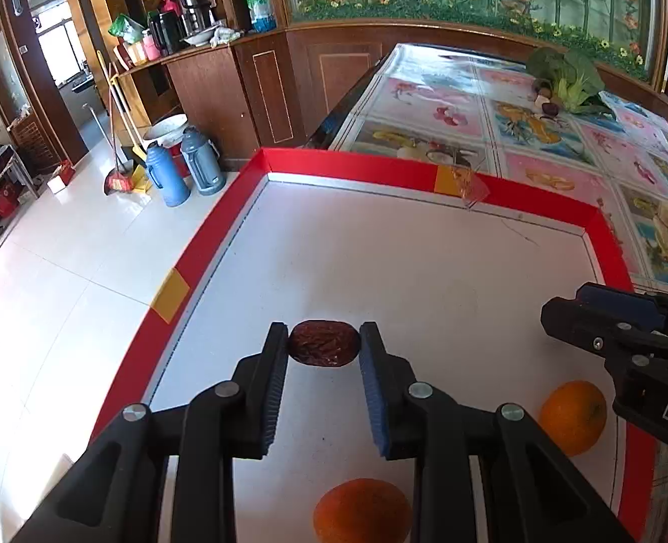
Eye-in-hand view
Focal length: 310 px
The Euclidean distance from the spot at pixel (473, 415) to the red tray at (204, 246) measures 14.9 centimetres.
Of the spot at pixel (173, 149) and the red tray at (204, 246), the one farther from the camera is the spot at pixel (173, 149).
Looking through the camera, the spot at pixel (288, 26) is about 97.7 centimetres away.
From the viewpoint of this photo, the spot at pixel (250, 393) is 7.5 centimetres away.
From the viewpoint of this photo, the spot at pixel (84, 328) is 102.0 centimetres away.
